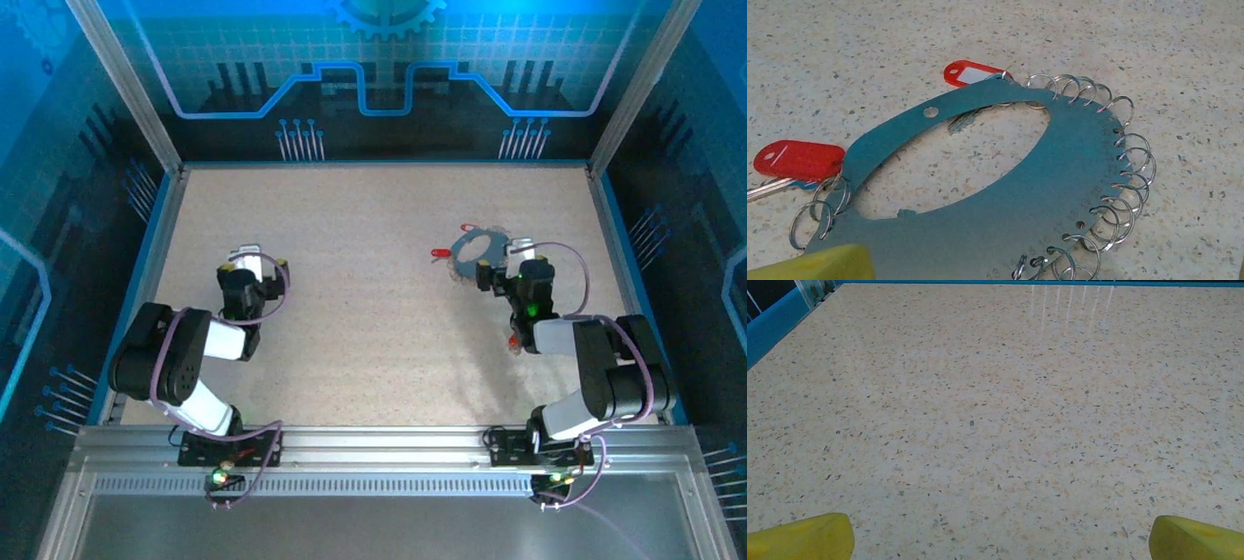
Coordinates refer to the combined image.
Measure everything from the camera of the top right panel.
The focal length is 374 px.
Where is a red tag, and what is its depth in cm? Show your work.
Position in the image: (797, 159)
Endpoints: (755, 156), (840, 166)
Size in the image = √((840 - 755)² + (166 - 156)²) = 86 px
Real size ≈ 4.7 cm
Distance = focal length × real size / size in the image = 374 × 4.7 / 86 = 20.4 cm
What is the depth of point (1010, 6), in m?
0.30
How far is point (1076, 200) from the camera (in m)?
0.19
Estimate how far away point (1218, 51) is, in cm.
28.2
